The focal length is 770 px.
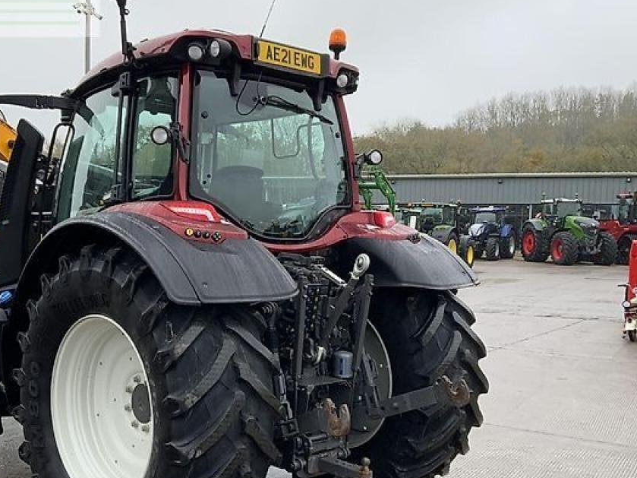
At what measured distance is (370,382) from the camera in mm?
3579

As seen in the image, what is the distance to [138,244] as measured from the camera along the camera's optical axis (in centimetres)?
287

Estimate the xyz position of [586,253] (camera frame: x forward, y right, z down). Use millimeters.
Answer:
(26918, 9060, 521)

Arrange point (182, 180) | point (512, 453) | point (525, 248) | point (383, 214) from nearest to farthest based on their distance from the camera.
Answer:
point (182, 180) < point (383, 214) < point (512, 453) < point (525, 248)

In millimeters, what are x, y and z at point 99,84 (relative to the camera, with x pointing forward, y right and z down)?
(3927, -1118, -787)

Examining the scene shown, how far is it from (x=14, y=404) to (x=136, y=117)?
68.0 inches

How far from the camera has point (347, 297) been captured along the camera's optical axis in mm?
3270

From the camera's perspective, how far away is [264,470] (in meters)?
2.94

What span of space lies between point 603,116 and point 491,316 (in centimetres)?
5330

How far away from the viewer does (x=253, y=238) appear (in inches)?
135

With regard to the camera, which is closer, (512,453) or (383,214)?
(383,214)

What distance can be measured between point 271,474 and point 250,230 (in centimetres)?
174

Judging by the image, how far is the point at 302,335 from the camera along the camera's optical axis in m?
3.22

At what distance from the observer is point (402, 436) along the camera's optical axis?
385cm

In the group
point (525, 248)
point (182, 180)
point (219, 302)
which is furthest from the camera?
point (525, 248)

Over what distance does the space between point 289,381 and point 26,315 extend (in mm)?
1550

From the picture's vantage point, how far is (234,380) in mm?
2855

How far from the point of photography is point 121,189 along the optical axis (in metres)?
3.58

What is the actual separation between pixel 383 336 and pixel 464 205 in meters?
35.3

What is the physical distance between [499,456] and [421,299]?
5.78ft

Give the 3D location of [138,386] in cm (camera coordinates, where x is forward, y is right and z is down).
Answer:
(319, -76, 62)

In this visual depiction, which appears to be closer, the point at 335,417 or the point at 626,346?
the point at 335,417

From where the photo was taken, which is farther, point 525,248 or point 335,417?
point 525,248
